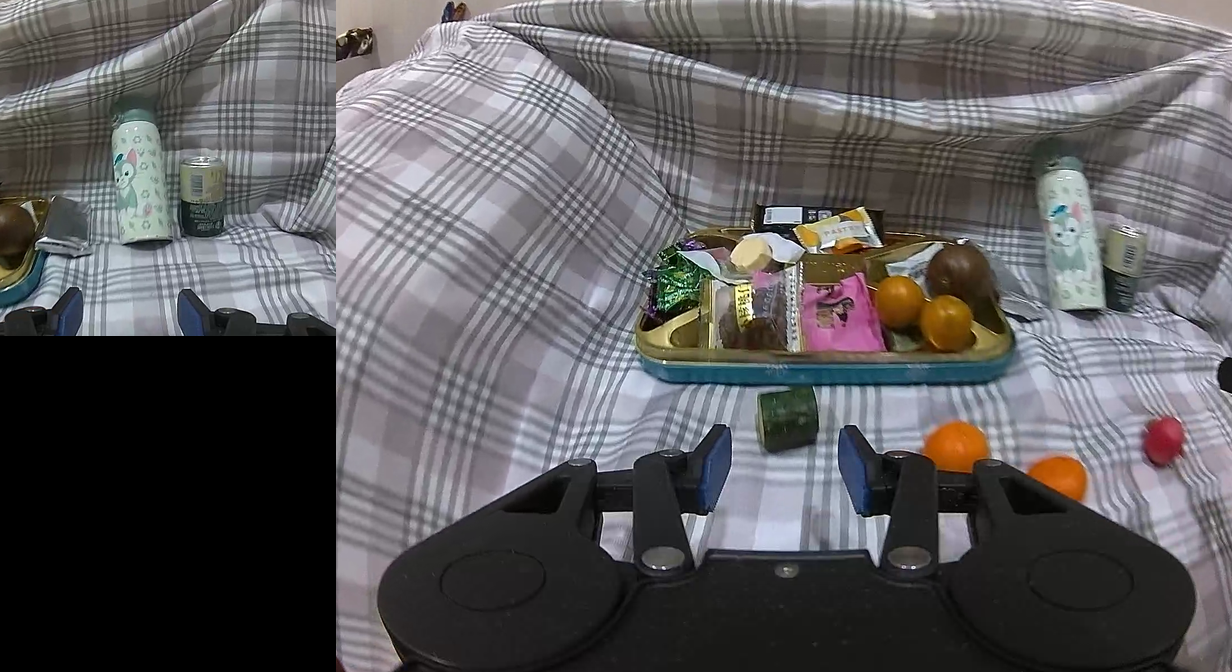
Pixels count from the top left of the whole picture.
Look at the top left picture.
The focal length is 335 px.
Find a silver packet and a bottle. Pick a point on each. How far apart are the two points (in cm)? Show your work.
Silver packet: at (66, 232), depth: about 40.2 cm
Bottle: at (142, 185), depth: about 39.8 cm
Gap in the image plane: about 10.9 cm
Depth gap = 40.2 - 39.8 = 0.4 cm
Distance = sqrt(gap in the image plane^2 + depth gap^2) = sqrt(10.9^2 + 0.4^2) = 10.9 cm
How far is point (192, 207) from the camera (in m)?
0.408
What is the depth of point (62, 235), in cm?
39.2
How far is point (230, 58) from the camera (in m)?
0.371
